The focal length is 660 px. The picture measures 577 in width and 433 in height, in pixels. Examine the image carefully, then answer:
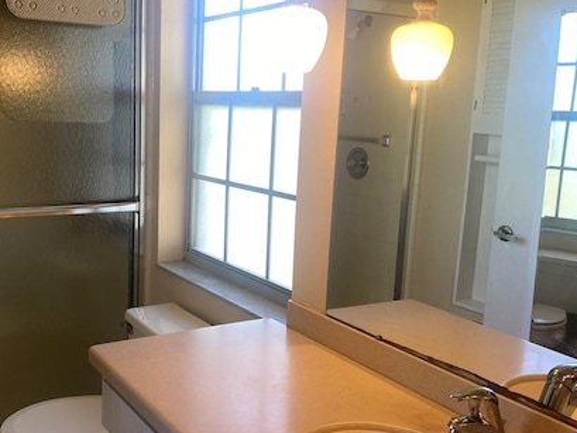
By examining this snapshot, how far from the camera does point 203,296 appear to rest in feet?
7.88

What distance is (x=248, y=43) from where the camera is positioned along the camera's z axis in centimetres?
241

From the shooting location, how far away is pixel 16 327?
2605 millimetres

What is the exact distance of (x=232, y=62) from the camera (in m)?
2.50

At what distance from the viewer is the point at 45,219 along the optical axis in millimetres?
2563

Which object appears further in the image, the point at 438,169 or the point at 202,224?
the point at 202,224

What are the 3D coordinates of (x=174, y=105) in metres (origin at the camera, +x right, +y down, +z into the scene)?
(-0.47, -0.46, 2.66)

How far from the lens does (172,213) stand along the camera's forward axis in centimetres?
272

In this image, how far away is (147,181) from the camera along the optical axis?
8.95ft

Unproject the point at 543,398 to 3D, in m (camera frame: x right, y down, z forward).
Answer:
(0.46, 0.33, 1.24)

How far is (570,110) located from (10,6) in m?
1.92

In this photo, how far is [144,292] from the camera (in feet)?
9.13

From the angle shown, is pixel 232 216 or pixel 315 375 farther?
pixel 232 216

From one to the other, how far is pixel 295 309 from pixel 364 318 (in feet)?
0.88

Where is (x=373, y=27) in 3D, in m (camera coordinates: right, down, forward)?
(0.20, -0.46, 1.64)

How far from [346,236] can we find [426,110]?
407mm

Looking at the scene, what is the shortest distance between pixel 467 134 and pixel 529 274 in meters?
0.32

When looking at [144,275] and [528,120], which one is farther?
[144,275]

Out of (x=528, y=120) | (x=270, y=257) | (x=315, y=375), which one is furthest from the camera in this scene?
(x=270, y=257)

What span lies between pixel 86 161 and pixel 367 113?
4.53 feet

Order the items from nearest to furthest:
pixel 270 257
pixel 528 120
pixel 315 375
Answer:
pixel 528 120 < pixel 315 375 < pixel 270 257

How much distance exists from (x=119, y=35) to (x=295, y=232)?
1.24 metres

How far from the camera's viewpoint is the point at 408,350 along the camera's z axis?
59.9 inches
